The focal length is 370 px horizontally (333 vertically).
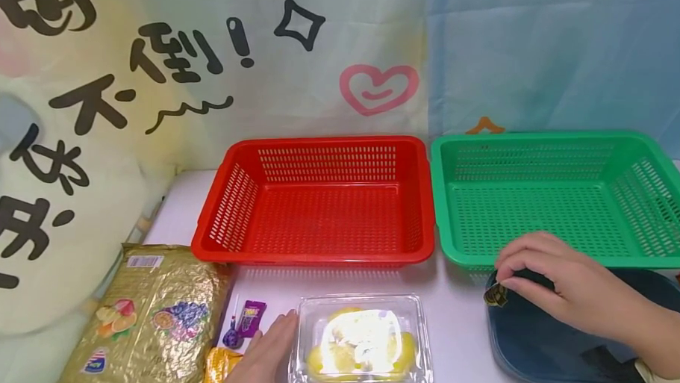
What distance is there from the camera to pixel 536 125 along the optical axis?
2.023ft

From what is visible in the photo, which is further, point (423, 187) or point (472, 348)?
point (423, 187)

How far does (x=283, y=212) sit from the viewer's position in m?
0.676

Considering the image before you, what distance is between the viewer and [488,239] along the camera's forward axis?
591mm

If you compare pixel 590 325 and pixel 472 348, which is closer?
pixel 590 325

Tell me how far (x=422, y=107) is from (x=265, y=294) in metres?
0.418

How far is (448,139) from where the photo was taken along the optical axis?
61.8 cm

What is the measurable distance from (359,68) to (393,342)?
0.431 meters

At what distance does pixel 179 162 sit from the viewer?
75.7 centimetres

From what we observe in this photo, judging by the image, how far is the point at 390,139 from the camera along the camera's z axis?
632 mm

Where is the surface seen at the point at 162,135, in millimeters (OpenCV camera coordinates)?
(-322, -114, 682)

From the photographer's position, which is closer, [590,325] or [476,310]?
[590,325]

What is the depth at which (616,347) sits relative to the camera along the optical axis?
1.207 ft

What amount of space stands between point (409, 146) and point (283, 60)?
24.9cm

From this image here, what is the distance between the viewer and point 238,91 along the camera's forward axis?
59.5 centimetres

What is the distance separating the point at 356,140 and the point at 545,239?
1.197ft

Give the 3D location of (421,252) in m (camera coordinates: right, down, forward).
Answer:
(0.109, 0.091, 0.489)

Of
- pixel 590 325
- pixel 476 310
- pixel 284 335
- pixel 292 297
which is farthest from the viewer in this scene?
pixel 292 297

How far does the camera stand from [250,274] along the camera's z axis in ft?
1.984

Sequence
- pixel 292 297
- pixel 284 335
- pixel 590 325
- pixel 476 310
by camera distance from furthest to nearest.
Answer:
1. pixel 292 297
2. pixel 476 310
3. pixel 284 335
4. pixel 590 325

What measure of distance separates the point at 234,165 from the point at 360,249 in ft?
0.884

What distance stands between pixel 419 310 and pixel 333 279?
162 millimetres

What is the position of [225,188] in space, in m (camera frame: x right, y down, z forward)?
(-0.189, -0.006, 0.618)
